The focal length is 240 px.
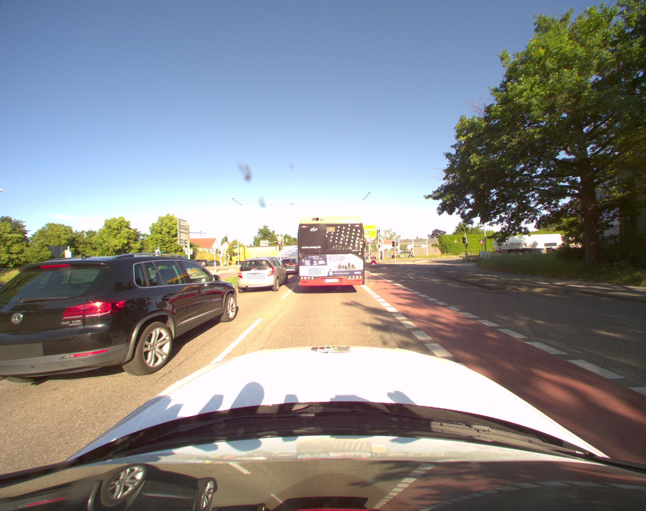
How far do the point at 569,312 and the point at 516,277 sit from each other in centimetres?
724

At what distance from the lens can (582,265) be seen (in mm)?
11260

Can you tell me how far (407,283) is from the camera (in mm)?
12562

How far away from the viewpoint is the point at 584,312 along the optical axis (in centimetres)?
613

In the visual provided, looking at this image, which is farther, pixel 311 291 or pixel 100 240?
pixel 100 240

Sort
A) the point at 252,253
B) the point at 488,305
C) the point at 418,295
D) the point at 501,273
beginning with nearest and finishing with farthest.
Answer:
the point at 488,305 → the point at 418,295 → the point at 501,273 → the point at 252,253

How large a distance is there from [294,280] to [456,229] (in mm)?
67979

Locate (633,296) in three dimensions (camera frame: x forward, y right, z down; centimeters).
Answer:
(697, 884, 121)

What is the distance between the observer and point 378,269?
75.7 feet

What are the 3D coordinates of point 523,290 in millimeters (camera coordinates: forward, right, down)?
(9281, 7532, 1371)

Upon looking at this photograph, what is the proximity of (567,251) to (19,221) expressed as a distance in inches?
4012

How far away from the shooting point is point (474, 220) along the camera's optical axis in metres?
17.0

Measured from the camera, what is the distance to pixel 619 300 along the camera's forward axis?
22.9ft

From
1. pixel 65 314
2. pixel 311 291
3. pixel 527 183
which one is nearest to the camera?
pixel 65 314

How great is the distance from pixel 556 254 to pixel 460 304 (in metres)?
11.9

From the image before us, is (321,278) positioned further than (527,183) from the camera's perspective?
No

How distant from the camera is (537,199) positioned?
38.6ft

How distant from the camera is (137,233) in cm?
6779

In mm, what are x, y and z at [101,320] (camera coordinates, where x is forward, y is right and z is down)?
(2849, -2663, 768)

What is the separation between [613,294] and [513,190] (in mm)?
5966

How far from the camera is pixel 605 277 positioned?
10.0 meters

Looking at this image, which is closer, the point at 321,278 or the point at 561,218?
the point at 321,278

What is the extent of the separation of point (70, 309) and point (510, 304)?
9534 millimetres
